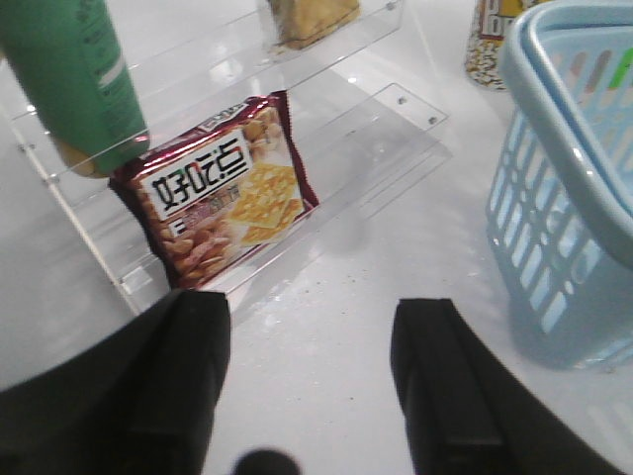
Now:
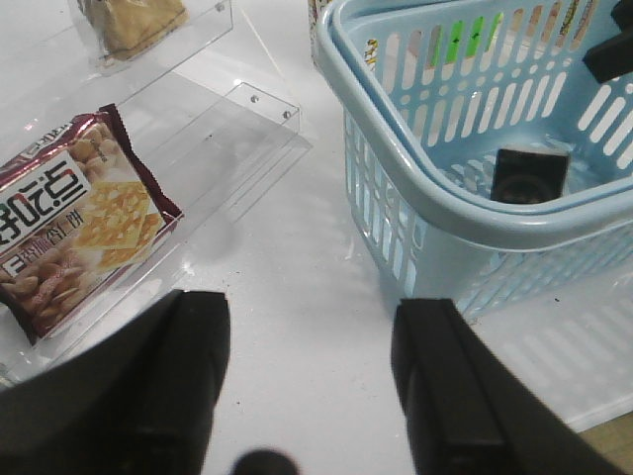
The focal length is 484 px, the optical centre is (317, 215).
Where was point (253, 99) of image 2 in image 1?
[400, 101]
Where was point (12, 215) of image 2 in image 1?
[185, 181]
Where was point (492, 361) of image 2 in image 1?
on the gripper
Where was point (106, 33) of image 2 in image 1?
[286, 21]
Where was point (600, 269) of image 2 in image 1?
out of view
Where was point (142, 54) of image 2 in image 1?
[313, 46]
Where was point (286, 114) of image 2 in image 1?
[432, 120]
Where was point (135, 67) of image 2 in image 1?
[303, 57]
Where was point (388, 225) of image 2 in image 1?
[538, 251]
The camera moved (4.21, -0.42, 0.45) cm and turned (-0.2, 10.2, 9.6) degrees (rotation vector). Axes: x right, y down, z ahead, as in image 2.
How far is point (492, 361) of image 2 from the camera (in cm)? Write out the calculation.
Same point in image 1: it moves with the camera, so can't triangulate
Depth ≈ 8.9 cm
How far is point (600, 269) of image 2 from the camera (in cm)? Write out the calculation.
Same point in image 1: out of view, so can't triangulate
Depth ≈ 40.6 cm
